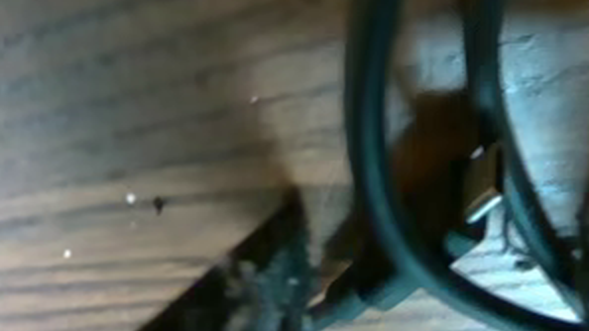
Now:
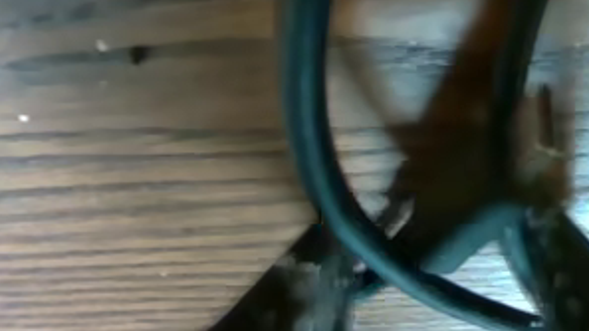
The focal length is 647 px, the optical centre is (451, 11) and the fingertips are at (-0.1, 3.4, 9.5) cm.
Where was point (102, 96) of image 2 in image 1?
[131, 234]
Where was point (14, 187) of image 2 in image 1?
[58, 307]
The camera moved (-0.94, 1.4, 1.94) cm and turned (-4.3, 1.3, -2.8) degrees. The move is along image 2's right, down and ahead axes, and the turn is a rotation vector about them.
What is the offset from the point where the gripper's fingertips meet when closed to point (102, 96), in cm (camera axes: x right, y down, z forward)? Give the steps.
In image 1: (131, 234)
Lens distortion: small
Without the rotation = (131, 234) rotated by (4.3, -1.3, 2.8) degrees = (110, 167)
Disparity in y = 167 - 96 = 71 px
Pixels from centre = 167 - 11 = 156 px
Depth = (focal length · move down - pixels from centre · move ahead) / disparity = (647 · 1.4 - 156 · 1.94) / 71 = (905.8 - 302.64) / 71 = 603.16 / 71 = 8.5 cm
Right of the camera = (x - centre x) · depth / focal length = (102 - 451) · 8.5 / 647 = -4.6 cm
Down from the camera = (y - centre y) · depth / focal length = (96 - 11) · 8.5 / 647 = 1.1 cm
From the fingertips = (right, down, depth) - fingertips = (-4.6, 1.1, 8.5) - (-0.1, 3.4, 9.5) = (-4.5, -2.3, -1.0) cm
Between the fingers? no
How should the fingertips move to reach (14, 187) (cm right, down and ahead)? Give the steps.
In image 1: (58, 307)
Lens distortion: small
Without the rotation = (58, 307) rotated by (4.3, -1.3, 2.8) degrees = (37, 235)
Disparity in y = 235 - 187 = 48 px
Pixels from centre = 235 - 11 = 224 px
Depth = (focal length · move down - pixels from centre · move ahead) / disparity = (647 · 1.4 - 224 · 1.94) / 48 = (905.8 - 434.56) / 48 = 471.24 / 48 = 9.8 cm
Right of the camera = (x - centre x) · depth / focal length = (14 - 451) · 9.8 / 647 = -6.6 cm
Down from the camera = (y - centre y) · depth / focal length = (187 - 11) · 9.8 / 647 = 2.7 cm
From the fingertips = (right, down, depth) - fingertips = (-6.6, 2.7, 9.8) - (-0.1, 3.4, 9.5) = (-6.5, -0.7, 0.3) cm
Between the fingers? no
